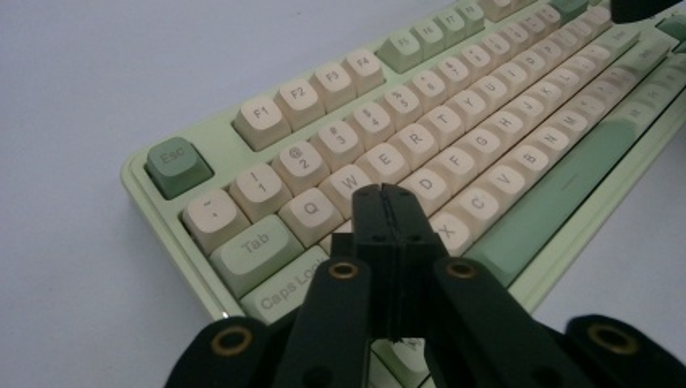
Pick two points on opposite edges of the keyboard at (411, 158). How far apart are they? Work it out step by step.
True span ~ 25.0 cm
Opposite edges: (121, 173), (663, 146)
Span in pixels = sqrt((663 - 121)**2 + (173 - 146)**2) = 543 px
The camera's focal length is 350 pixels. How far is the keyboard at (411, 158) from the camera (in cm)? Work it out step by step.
Distance = focal length * true span / span in pixels = 350 * 25.0 / 543 = 16.1 cm
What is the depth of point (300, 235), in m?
0.125
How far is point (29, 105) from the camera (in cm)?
18.8
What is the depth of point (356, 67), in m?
0.165
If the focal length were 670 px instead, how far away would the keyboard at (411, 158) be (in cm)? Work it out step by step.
Distance = focal length * true span / span in pixels = 670 * 25.0 / 543 = 30.8 cm
